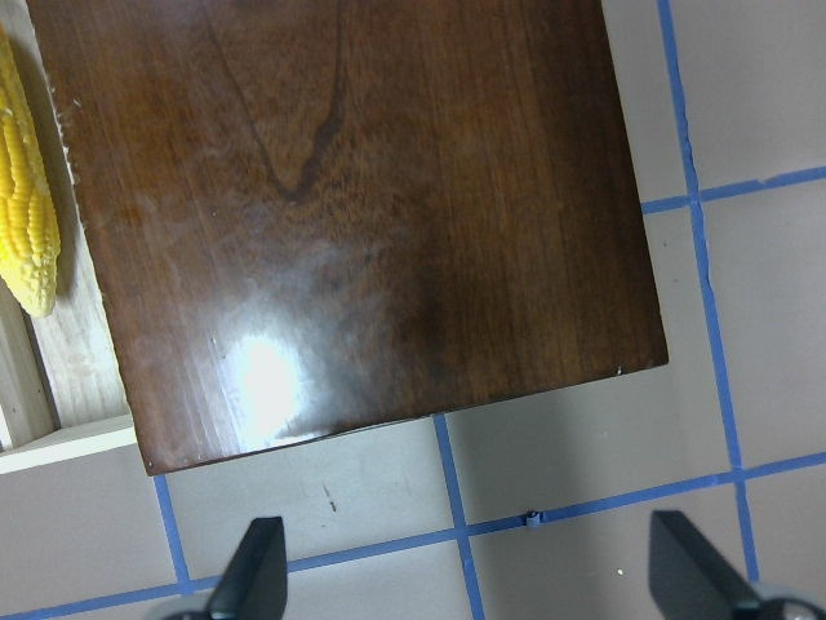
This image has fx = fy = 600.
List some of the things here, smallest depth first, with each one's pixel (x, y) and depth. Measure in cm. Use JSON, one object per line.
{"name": "yellow corn cob", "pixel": [30, 244], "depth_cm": 34.5}
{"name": "light wooden crate", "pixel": [62, 395], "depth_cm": 40.5}

